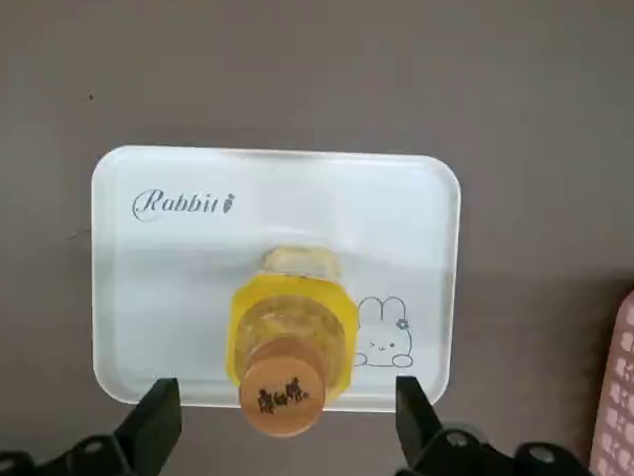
Report the depth value at the point at (525, 73). (Unit: centimeters) Answer in JSON.
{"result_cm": 34}

Say how far the point at (525, 73) is from the point at (468, 245). (Unit: centimeters) Answer in JSON.
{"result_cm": 15}

Is the separation between the point at (468, 245) and the camera under 55cm? Answer in JSON.
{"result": true}

I want to know how far the point at (287, 59) is from the point at (480, 272). (Unit: centimeters) Answer in JSON.
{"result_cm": 24}

